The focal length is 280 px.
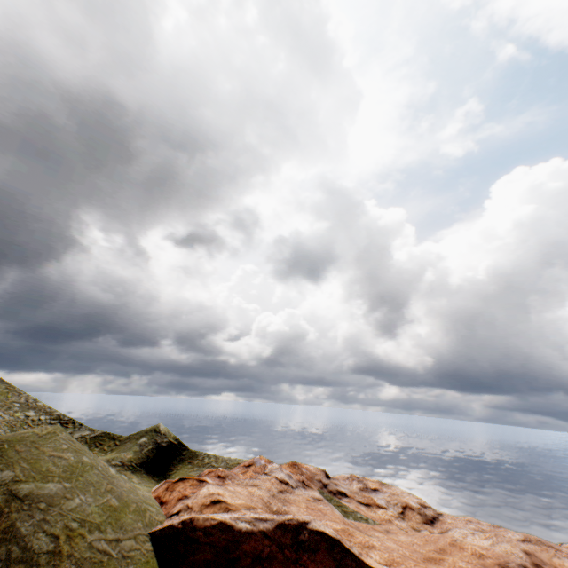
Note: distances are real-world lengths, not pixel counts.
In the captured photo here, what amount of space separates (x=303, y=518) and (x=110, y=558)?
10729 mm

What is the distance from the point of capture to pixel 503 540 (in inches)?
1172

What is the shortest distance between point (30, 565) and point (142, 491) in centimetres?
1012

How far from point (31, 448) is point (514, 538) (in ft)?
151

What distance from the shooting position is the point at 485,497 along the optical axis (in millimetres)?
77438

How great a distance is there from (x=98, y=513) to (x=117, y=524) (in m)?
1.26

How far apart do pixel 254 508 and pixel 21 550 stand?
12.8 m

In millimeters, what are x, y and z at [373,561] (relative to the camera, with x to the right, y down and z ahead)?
(5398, 16785, 17188)

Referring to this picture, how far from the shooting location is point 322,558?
16.6 meters

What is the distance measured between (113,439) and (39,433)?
2361 cm

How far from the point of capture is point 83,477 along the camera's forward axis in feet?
56.0

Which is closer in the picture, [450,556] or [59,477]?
[59,477]

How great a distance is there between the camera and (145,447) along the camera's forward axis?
113ft

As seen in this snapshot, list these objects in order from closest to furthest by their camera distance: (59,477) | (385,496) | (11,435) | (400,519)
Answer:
(59,477)
(11,435)
(400,519)
(385,496)

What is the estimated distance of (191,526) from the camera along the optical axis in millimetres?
16969

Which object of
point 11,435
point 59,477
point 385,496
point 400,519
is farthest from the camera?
point 385,496

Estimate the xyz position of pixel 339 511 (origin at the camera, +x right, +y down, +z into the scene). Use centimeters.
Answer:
(586, 2405, 3000)

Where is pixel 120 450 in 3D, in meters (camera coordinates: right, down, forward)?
(-19.91, 20.23, 34.53)

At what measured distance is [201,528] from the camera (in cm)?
1689

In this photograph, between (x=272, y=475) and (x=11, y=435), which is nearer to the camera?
(x=11, y=435)

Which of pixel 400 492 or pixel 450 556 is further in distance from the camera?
pixel 400 492

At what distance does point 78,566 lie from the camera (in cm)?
1277

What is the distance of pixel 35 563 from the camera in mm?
11977
